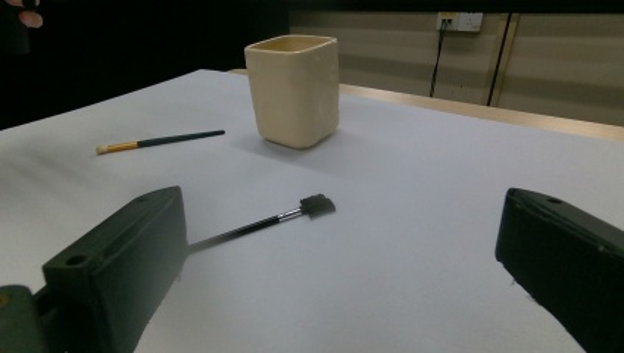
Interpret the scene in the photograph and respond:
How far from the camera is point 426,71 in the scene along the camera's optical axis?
4.806 feet

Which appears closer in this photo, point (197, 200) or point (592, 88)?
point (197, 200)

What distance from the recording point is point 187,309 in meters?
0.205

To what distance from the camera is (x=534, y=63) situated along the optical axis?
125.2 centimetres

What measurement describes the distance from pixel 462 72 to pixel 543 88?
313 mm

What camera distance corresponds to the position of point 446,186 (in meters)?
0.296

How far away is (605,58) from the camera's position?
113.2 centimetres

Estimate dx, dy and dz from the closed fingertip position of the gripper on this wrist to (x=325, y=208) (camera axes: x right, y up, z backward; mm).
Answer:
(4, -22, -166)

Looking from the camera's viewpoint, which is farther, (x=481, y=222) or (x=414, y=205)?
(x=414, y=205)

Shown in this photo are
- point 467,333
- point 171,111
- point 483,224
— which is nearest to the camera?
point 467,333

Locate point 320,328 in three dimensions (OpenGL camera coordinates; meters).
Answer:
(0.005, -0.090, -0.187)

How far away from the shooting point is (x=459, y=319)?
185 mm

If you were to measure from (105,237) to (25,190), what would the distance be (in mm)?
383

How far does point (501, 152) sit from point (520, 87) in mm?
1230

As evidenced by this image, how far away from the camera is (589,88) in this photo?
1196 mm

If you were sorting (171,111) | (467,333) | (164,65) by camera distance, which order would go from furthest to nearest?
(164,65) → (171,111) → (467,333)

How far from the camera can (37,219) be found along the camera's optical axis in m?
0.293

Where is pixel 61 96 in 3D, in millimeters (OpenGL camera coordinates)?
(-651, 206, -824)

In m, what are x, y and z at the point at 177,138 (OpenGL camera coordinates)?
(-0.173, 0.047, -0.413)

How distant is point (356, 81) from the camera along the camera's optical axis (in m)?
1.680

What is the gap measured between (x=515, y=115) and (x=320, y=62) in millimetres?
315

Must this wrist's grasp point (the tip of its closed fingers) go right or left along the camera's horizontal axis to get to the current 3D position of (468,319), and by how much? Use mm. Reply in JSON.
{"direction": "right", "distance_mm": 83}

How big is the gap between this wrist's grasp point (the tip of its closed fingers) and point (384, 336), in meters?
0.114

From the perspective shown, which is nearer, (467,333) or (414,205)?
(467,333)

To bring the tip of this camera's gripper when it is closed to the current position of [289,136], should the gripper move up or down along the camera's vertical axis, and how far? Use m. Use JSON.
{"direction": "up", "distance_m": 0.051}

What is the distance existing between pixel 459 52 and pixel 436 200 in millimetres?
1320

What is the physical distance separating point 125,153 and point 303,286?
30.7 cm
